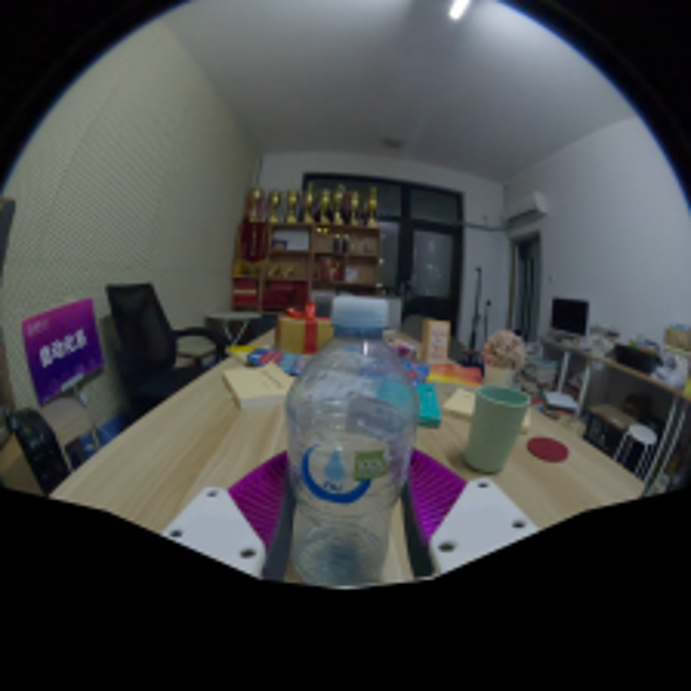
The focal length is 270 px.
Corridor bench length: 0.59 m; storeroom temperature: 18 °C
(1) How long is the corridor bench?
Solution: 0.59 m
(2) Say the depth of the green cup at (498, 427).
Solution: Looks like 0.29 m.
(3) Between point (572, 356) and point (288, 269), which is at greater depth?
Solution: point (288, 269)
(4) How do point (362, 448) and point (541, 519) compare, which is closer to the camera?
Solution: Point (362, 448), by the look of it.
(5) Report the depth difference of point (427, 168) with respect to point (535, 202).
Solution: About 0.94 m further away.
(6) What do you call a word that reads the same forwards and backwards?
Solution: It is called a palindrome.
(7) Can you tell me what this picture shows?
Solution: A fisheye view of an office-like room shows a gripper around a clear plastic bottle at a wooden table with a green cup, books and other items, and shelves topped with trophies behind.
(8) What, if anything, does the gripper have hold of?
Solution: A clear plastic bottle
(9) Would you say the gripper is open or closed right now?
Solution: Partly open, around a bottle
